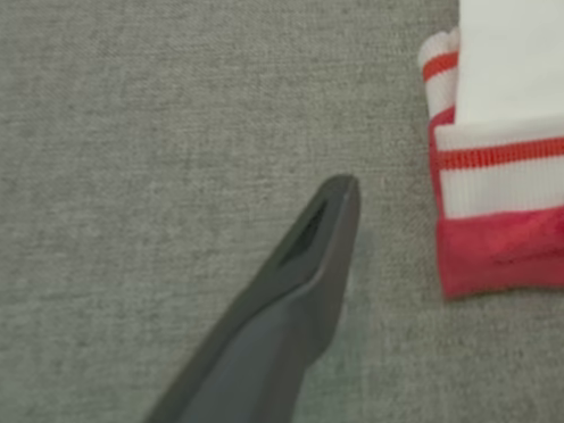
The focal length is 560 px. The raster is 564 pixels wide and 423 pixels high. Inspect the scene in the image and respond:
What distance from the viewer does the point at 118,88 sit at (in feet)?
0.482

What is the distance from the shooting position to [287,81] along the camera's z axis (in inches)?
5.50

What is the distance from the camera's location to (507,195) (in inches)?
3.81

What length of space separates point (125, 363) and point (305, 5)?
9.8 cm

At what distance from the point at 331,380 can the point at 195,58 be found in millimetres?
87

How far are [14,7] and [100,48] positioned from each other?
32 mm

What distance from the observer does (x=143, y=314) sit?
11.7cm

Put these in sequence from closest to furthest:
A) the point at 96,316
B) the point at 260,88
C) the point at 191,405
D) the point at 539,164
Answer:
1. the point at 191,405
2. the point at 539,164
3. the point at 96,316
4. the point at 260,88

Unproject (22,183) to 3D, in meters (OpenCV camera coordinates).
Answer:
(-0.053, -0.006, 0.137)

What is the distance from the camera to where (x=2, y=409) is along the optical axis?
114 mm

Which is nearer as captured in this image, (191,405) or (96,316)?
(191,405)

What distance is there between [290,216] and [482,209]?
0.041 meters

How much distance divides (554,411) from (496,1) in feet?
0.284

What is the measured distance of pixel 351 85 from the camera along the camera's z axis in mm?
136

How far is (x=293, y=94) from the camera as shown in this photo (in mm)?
137

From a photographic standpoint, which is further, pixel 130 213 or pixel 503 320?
pixel 130 213

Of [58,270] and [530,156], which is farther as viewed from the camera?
[58,270]

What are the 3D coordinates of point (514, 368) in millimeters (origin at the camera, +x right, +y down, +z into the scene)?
(42, 30, 97)

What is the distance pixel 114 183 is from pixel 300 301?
0.065 metres

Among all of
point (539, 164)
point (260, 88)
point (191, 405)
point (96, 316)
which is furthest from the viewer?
point (260, 88)

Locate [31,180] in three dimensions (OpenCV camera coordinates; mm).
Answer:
(-51, -7, 137)

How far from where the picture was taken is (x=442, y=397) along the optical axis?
0.322 feet

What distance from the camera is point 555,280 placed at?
0.100 m
